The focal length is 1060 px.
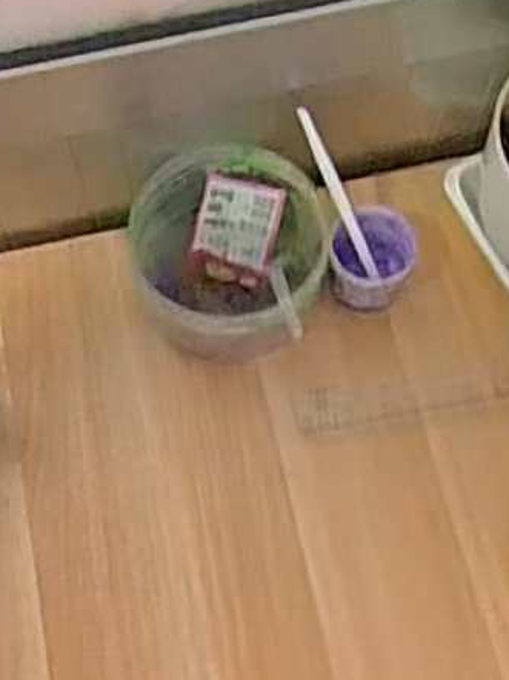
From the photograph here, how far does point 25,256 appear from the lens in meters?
0.692

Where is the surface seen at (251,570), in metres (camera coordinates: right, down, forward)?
(-0.002, 0.130, 0.619)

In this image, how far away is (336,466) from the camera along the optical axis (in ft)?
2.096

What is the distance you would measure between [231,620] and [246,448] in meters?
0.098

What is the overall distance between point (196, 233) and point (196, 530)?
0.598ft

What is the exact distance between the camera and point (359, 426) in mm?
646

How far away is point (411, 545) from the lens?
61.9 centimetres

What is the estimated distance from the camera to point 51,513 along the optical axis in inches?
24.31

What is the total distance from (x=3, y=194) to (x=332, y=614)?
31.1 cm

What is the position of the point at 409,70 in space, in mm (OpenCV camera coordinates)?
(92, -160, 621)

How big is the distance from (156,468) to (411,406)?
0.158 m

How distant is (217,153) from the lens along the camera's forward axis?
0.641m

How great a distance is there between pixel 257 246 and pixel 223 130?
0.091m

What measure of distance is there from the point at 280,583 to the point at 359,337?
0.157 meters

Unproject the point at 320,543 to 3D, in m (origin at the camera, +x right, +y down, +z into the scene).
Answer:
(0.038, 0.116, 0.625)

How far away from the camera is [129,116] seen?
583 mm

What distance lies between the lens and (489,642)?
0.602 m

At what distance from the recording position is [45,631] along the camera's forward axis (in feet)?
1.962
